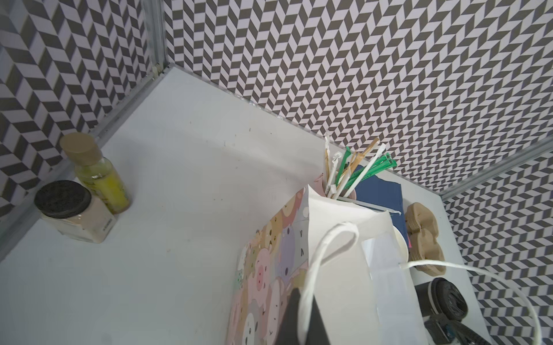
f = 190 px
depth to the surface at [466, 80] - 21 inches
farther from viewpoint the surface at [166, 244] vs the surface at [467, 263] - The surface at [467, 263]
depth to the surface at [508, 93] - 21 inches
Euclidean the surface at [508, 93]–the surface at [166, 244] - 36 inches
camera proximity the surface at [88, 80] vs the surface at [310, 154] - The surface at [88, 80]
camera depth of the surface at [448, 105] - 23 inches
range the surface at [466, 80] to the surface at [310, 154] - 18 inches
